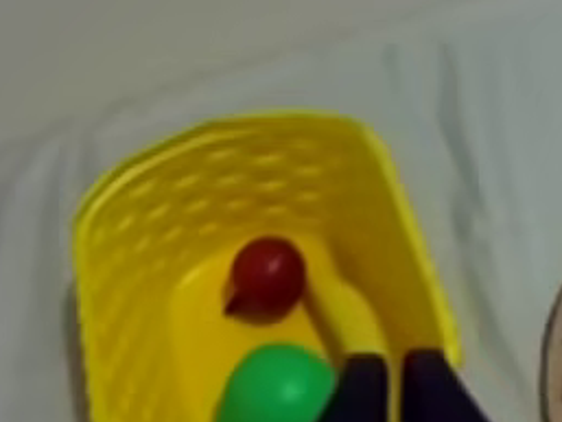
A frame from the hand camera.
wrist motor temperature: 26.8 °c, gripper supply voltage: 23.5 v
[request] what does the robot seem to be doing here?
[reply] it looks like the gripper is reaching into a container to pick something up or drop something off.
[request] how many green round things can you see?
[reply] there's just one green round thing.
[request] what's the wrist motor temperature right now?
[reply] the wrist motor is at 26.8 °c.
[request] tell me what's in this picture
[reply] a blurry view from above of a yellow basket on a pale cloth, holding a shiny red object, a rounded green one and a long yellow one, with dark gripper tips at the bottom edge.
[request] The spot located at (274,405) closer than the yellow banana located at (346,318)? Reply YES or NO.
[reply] YES
